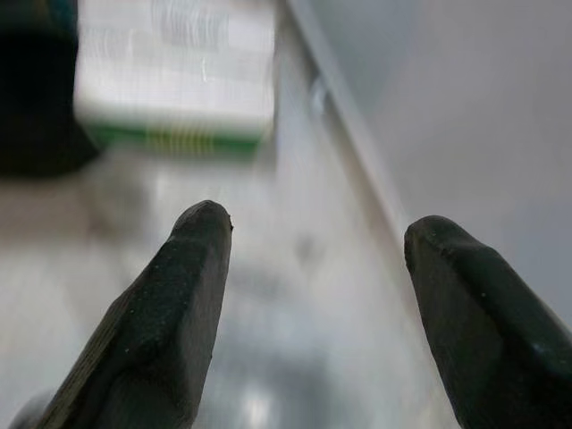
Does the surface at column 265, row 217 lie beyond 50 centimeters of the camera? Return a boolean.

True

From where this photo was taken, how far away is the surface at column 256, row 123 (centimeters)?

That's 52.6 centimeters.

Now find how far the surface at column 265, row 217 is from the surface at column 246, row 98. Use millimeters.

roughly 235 millimeters

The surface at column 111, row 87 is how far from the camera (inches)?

Close to 18.8 inches.

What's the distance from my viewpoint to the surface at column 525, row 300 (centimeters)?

6.3 centimeters, roughly.

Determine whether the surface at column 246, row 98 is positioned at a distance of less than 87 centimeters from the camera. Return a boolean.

True

